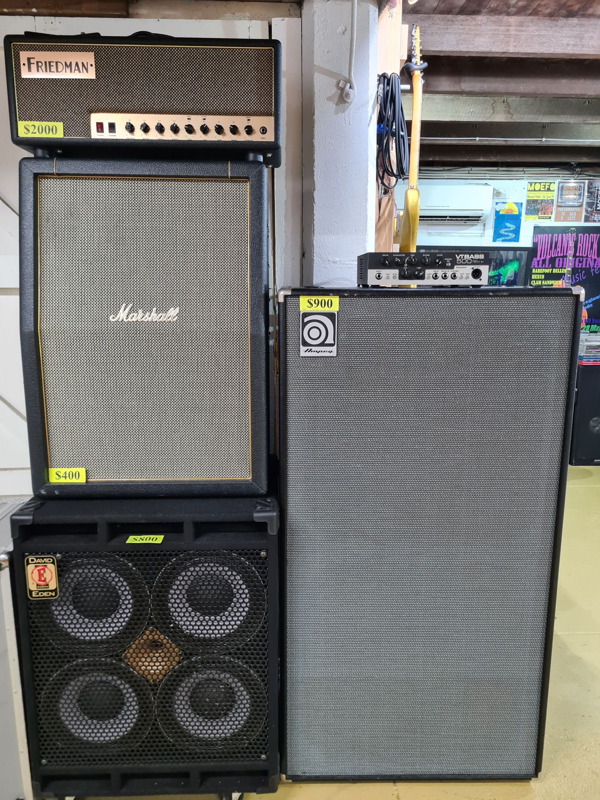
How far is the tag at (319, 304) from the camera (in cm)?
130.1
